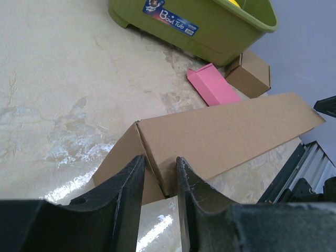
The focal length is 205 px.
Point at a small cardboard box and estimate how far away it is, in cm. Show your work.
Position in the image: (252, 73)
Edge pixels: (232, 61), (268, 90)
Apparent size = sqrt((268 - 232)^2 + (90 - 61)^2) = 46 px
Physical size ≈ 12.3 cm
Distance from the camera = focal length * physical size / apparent size = 205 * 12.3 / 46 = 54.8 cm
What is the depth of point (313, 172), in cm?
57.1
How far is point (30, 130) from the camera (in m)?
0.278
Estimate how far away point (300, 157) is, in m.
0.585
